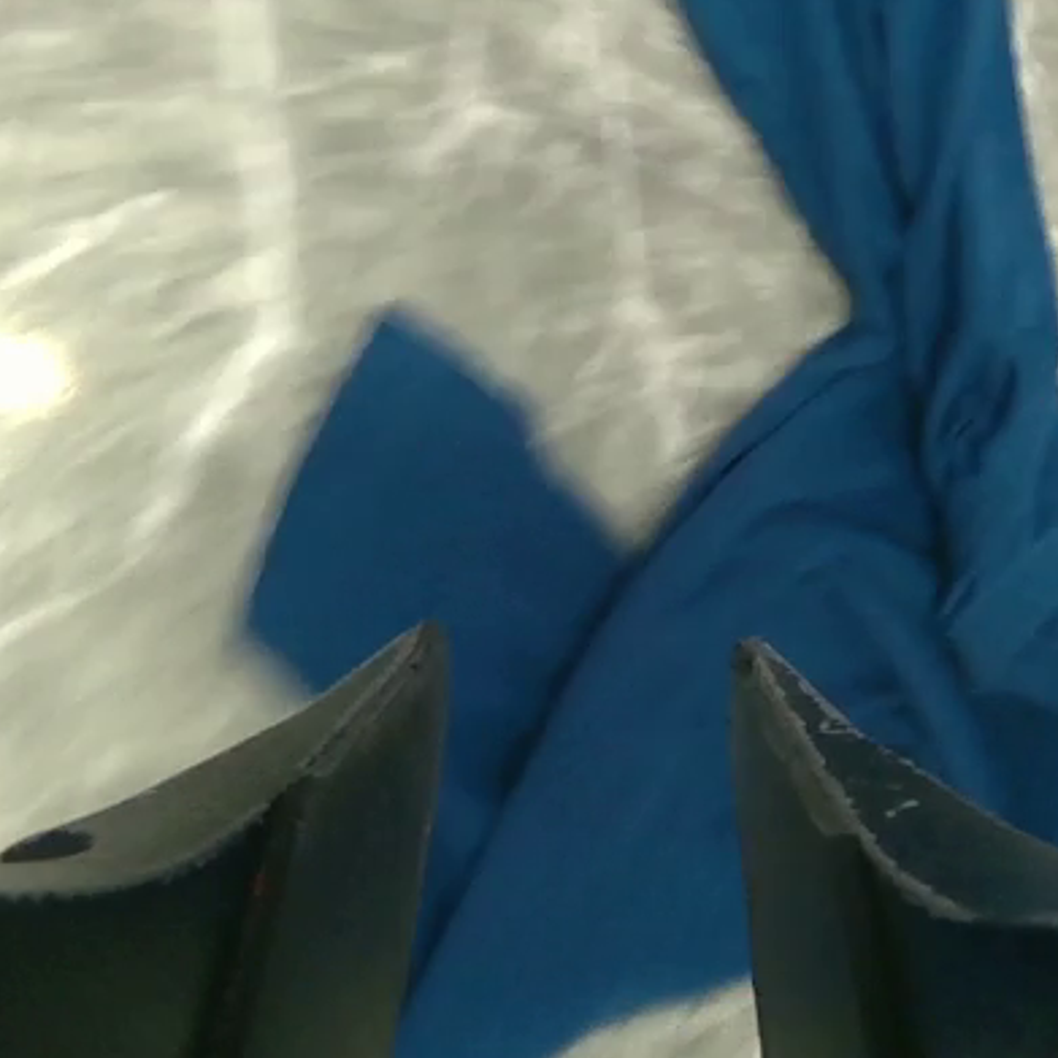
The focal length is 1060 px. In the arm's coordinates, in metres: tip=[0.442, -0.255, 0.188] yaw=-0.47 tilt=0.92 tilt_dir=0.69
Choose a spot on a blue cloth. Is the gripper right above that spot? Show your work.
Blue cloth: at (907, 520)
Going straight down, the gripper lands at: (332, 562)
Error right in the image ≈ 0.196 m
Error up in the image ≈ 0.010 m
Image right, in the arm's axes = (cos(yaw), sin(yaw)) = (cos(-0.47), sin(-0.47)) = (0.892, -0.453)
Image up, in the arm's axes = (-sin(yaw), cos(yaw)) = (0.453, 0.892)
Move = error right × image right + error up × image up = 0.196 × (0.892, -0.453) + 0.010 × (0.453, 0.892) = (0.179, -0.080) m
Goal = tip + move = (0.442, -0.255) + (0.179, -0.080) = (0.621, -0.335) m
Distance to move = √(0.179² + (-0.080)²) = 0.196 m
Lined up (within 0.02 m)? 0.196 ≥ 0.02, so no
